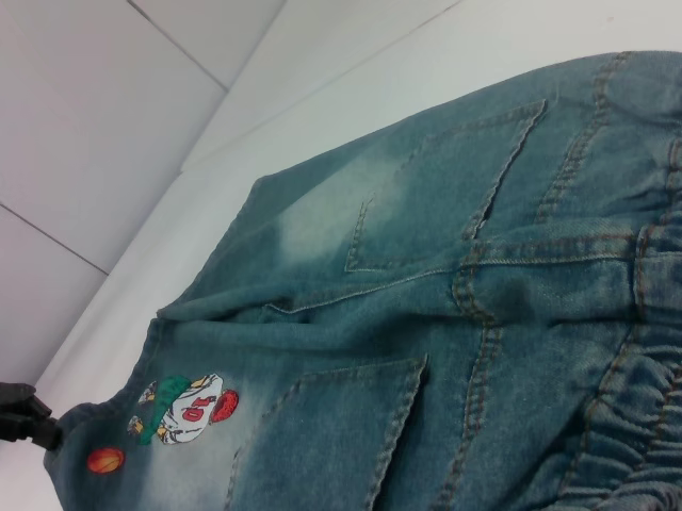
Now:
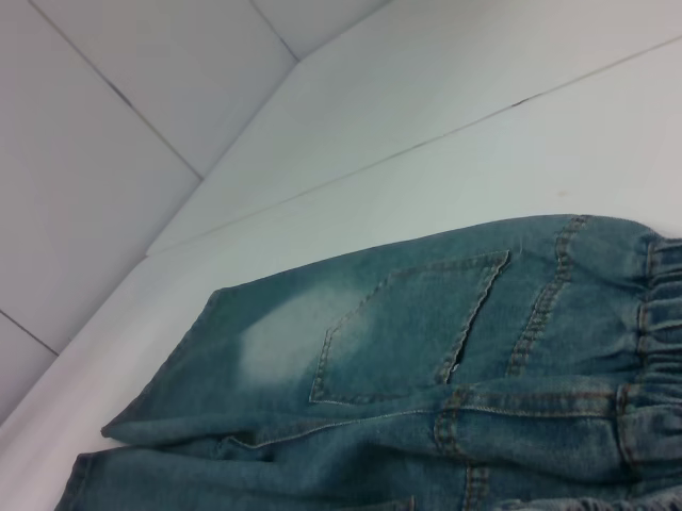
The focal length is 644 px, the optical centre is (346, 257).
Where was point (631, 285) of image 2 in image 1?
[668, 121]
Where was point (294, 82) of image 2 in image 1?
out of view
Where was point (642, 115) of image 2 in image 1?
out of view
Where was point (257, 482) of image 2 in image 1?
[296, 343]
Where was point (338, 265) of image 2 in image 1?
[373, 140]
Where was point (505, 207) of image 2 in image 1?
[544, 58]
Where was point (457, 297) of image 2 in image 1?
[490, 155]
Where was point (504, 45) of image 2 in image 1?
out of view
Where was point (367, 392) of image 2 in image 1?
[399, 255]
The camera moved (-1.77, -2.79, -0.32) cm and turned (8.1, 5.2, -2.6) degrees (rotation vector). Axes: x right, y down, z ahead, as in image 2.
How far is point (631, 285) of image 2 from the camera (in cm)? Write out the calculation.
In image 1: (668, 121)
Lens distortion: small
Without the rotation = (668, 121) rotated by (-8.1, -5.2, 2.6) degrees = (596, 230)
Disparity in y = 230 - 285 = -55 px
Pixels from centre = 230 - 257 = -27 px
Depth = (focal length · move down - pixels from centre · move ahead) / disparity = (644 · (-2.79) - (-27) · (-0.32)) / (-55) = (-1796.76 - 8.64) / (-55) = -1805.4 / (-55) = 32.8 cm
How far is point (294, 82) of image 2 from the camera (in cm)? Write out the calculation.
In image 1: out of view, so can't triangulate
Depth ≈ 124.8 cm
